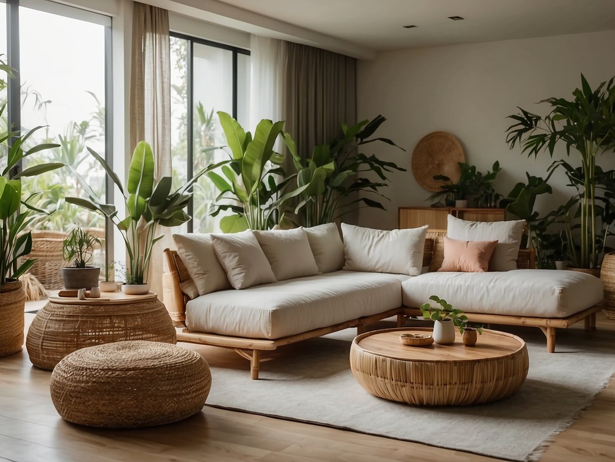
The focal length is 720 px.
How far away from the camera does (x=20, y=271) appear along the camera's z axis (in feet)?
15.7

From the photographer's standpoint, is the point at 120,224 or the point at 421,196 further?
the point at 421,196

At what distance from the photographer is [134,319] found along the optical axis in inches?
170

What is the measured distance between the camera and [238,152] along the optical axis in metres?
6.40

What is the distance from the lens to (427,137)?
804cm

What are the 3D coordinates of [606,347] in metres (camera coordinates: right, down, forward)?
(2.06, 0.80, 4.94)

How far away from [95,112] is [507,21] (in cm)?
375

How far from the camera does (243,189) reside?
6.66 metres

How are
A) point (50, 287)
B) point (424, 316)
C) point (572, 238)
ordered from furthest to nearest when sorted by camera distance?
point (572, 238) → point (50, 287) → point (424, 316)

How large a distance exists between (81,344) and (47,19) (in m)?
2.62

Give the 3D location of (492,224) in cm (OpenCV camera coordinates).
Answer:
(148, -5, 577)

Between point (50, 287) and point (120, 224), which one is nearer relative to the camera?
point (120, 224)

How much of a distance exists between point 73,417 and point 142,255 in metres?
2.60

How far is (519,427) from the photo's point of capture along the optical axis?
3.19m

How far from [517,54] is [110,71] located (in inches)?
164

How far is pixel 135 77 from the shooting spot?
226 inches

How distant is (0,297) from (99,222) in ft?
4.54

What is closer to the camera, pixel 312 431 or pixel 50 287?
pixel 312 431

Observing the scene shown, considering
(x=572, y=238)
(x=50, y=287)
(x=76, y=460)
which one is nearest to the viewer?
(x=76, y=460)

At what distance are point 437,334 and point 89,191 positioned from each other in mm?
2649

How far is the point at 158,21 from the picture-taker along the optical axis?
5.89 metres

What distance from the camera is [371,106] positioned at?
8.46 metres

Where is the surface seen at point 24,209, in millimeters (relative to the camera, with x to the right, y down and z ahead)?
(-2072, -161, 5337)
